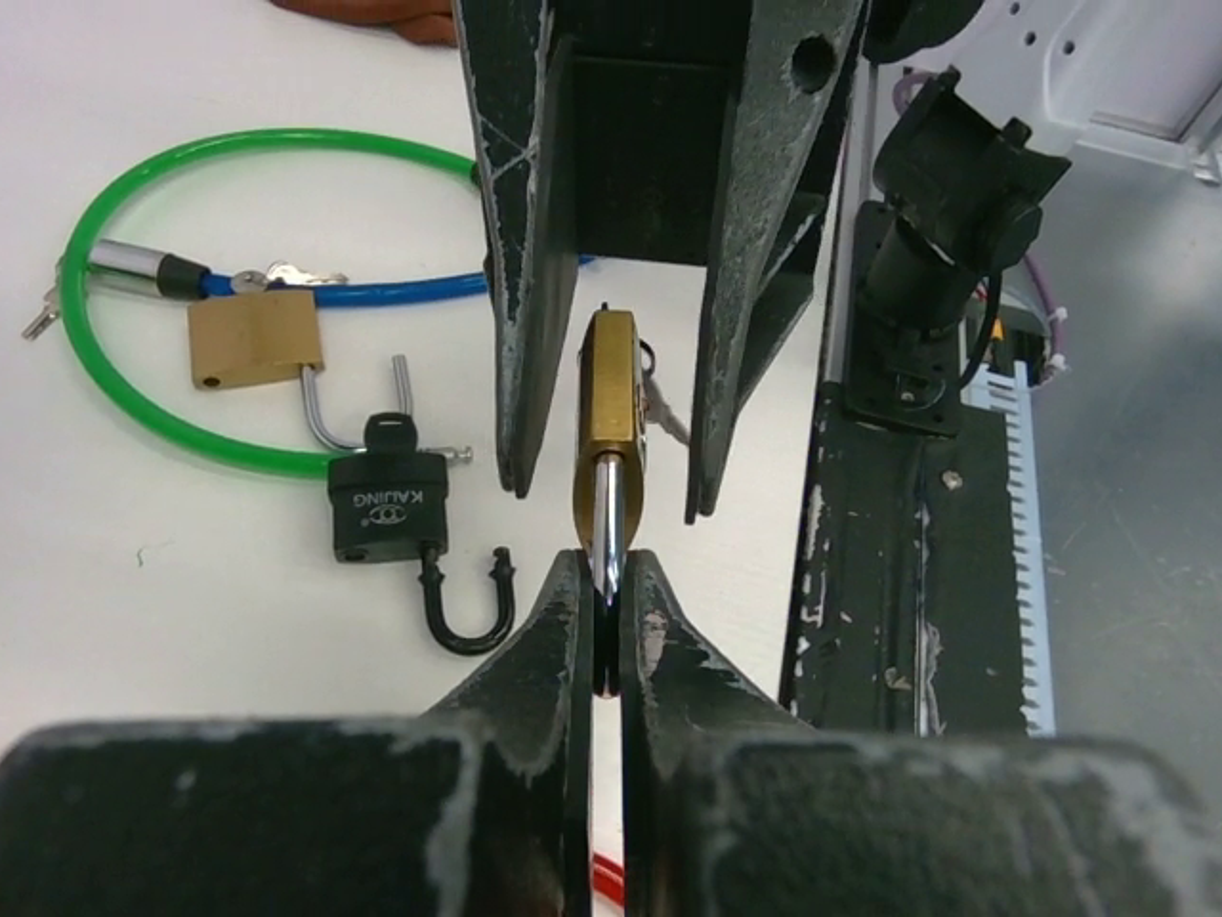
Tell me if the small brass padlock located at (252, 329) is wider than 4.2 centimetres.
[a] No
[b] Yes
[b]
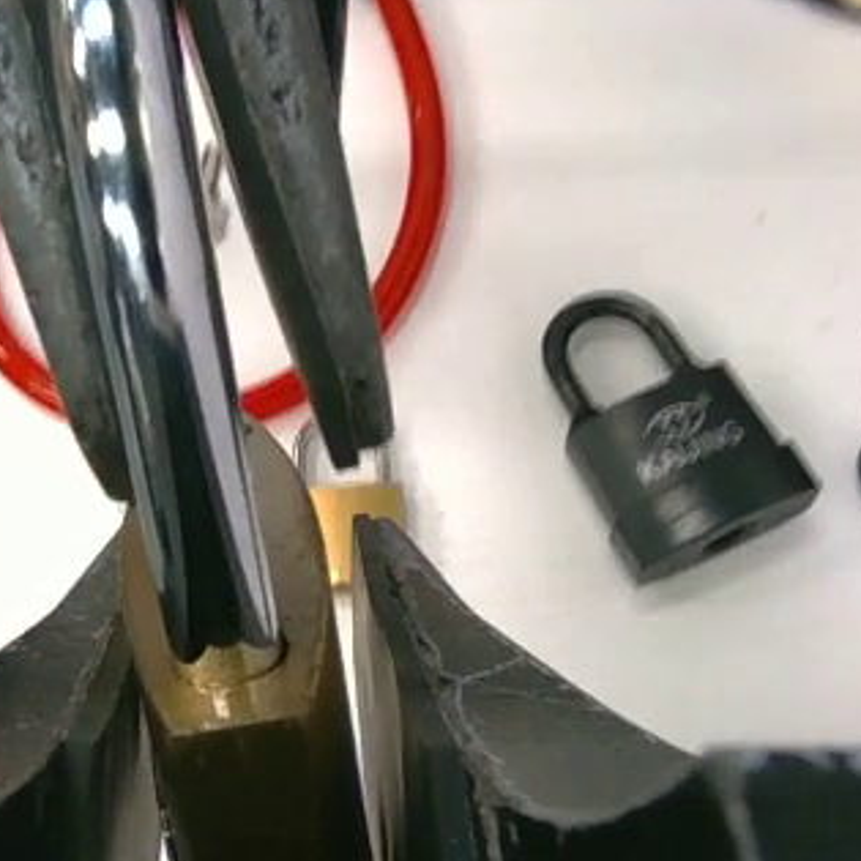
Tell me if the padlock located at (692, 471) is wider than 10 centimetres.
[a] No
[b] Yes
[a]
